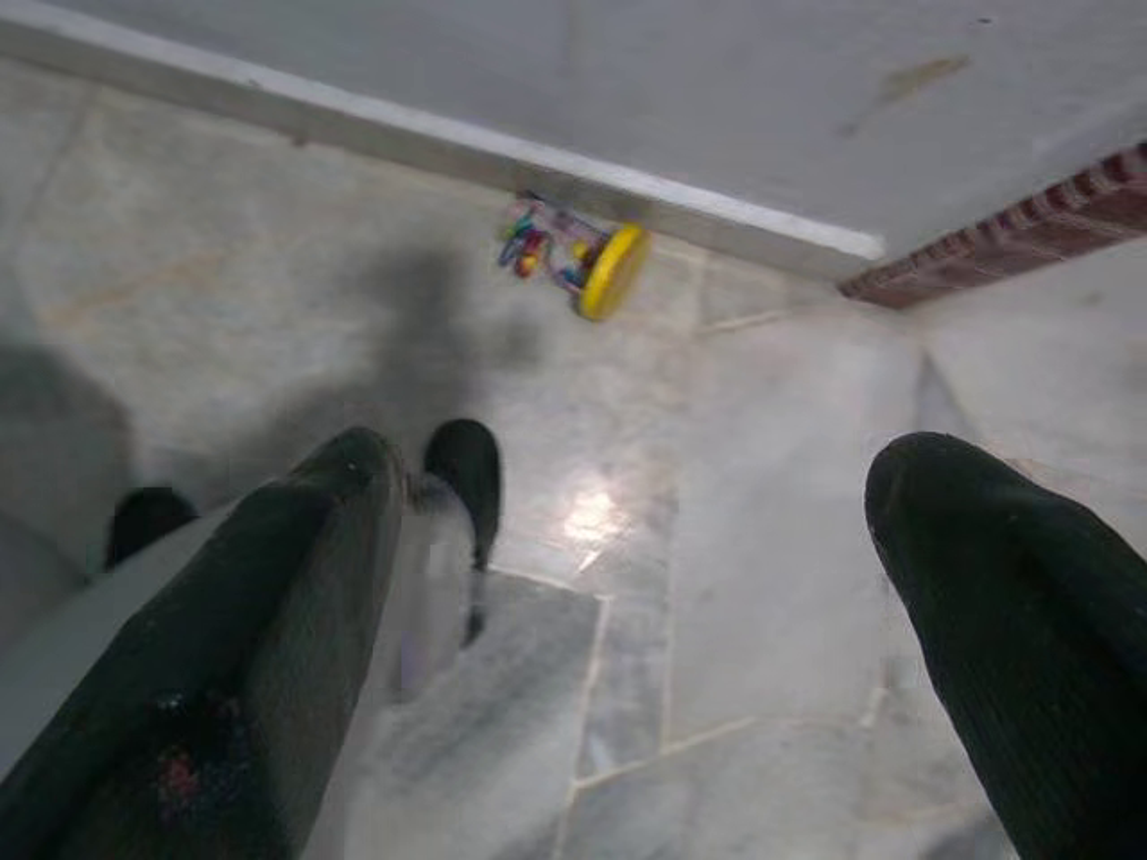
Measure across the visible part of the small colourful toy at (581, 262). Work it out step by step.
Actual size ≈ 11.9 cm
Edge pixels: (506, 239), (634, 279)
Size in pixels = √((634 - 506)² + (279 - 239)²) = 134 px
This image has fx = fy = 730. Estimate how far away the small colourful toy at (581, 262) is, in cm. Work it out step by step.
Depth = focal length · actual size / size in pixels = 730 · 11.9 / 134 = 64.8 cm
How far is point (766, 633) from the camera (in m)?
0.66
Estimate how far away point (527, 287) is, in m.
0.64
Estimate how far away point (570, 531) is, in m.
0.65
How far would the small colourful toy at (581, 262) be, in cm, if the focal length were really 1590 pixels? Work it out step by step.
Depth = focal length · actual size / size in pixels = 1590 · 11.9 / 134 = 141.2 cm
